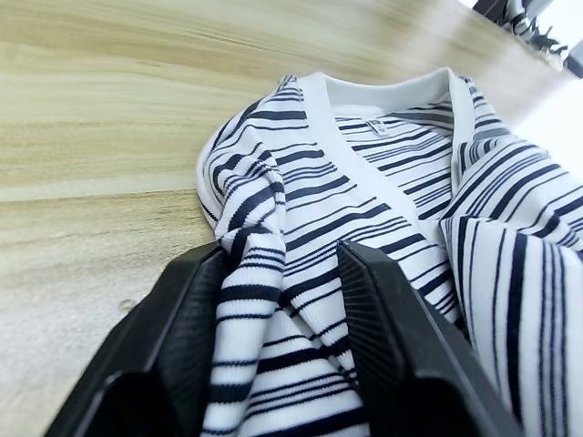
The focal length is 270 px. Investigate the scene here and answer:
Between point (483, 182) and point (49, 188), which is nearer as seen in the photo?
point (49, 188)

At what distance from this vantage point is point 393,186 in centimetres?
13.6

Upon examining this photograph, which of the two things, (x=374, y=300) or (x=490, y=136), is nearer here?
(x=374, y=300)

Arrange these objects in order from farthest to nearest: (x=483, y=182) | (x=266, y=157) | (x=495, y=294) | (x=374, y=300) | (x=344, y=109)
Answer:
(x=344, y=109), (x=483, y=182), (x=266, y=157), (x=495, y=294), (x=374, y=300)

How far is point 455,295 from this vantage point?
109mm

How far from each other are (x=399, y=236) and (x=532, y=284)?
4.8 cm

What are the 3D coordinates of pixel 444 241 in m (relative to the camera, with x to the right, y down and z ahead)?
(0.069, 0.003, 0.127)

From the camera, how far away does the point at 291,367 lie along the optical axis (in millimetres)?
81

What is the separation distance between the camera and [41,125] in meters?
0.10

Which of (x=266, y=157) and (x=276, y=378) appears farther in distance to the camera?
(x=266, y=157)

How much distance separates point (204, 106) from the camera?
0.14 meters

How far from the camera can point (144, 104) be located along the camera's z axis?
0.12 m

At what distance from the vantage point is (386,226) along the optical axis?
120 mm

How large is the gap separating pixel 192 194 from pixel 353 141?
100 millimetres

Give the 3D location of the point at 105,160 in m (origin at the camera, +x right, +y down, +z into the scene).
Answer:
(-0.070, -0.028, 0.103)

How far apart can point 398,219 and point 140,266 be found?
104 millimetres

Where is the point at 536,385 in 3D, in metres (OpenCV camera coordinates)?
(0.060, 0.038, 0.068)

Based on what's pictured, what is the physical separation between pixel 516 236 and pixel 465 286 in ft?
0.08

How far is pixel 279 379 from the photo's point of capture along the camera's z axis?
3.08 inches

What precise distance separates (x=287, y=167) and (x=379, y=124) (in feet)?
0.32

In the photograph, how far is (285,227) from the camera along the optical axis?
0.10m

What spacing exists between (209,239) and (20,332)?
0.06 m

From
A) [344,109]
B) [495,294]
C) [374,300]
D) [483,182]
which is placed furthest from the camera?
[344,109]
